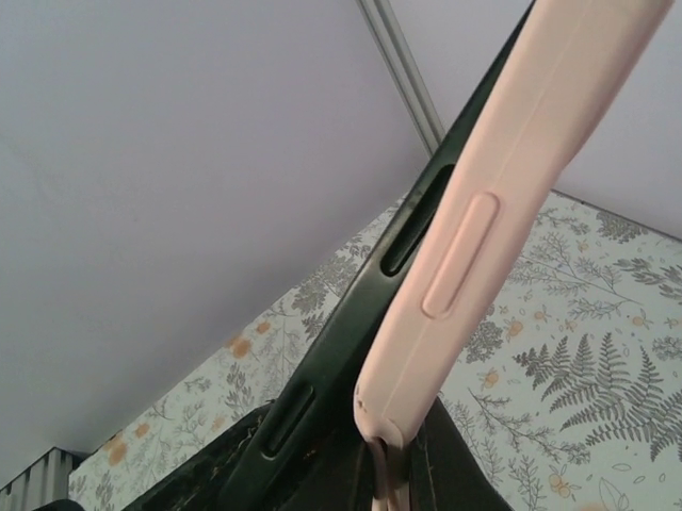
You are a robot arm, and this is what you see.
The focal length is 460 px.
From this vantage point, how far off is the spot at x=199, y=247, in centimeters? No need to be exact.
65

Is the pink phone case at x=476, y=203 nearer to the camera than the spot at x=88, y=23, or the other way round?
pink phone case at x=476, y=203

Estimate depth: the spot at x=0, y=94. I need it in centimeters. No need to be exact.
50

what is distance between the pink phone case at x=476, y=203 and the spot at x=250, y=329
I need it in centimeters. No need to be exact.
63

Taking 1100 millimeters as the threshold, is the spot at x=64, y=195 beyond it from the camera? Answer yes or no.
No

